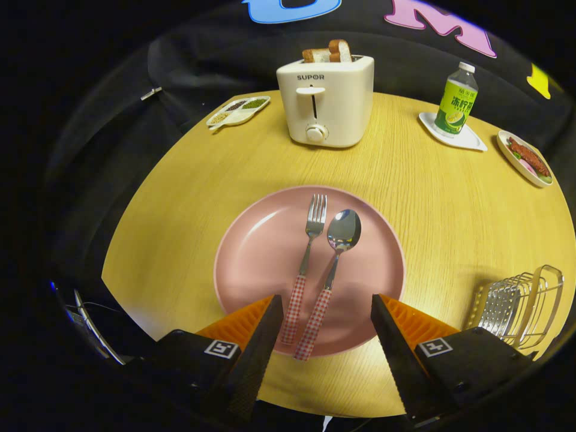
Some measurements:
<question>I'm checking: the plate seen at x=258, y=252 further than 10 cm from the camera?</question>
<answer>Yes.</answer>
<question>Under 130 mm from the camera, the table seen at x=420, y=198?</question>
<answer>No.</answer>
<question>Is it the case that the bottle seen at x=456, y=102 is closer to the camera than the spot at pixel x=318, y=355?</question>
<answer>No.</answer>
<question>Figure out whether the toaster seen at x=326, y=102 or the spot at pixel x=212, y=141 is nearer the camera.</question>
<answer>Between the spot at pixel x=212, y=141 and the toaster seen at x=326, y=102, the one more in the foreground is the toaster seen at x=326, y=102.</answer>
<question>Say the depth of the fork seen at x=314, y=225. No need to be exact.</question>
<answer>The distance from the camera to the fork seen at x=314, y=225 is 23 cm.</answer>
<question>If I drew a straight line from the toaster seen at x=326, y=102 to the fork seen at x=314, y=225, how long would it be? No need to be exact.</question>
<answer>Between the toaster seen at x=326, y=102 and the fork seen at x=314, y=225, the distance is 19 cm.</answer>
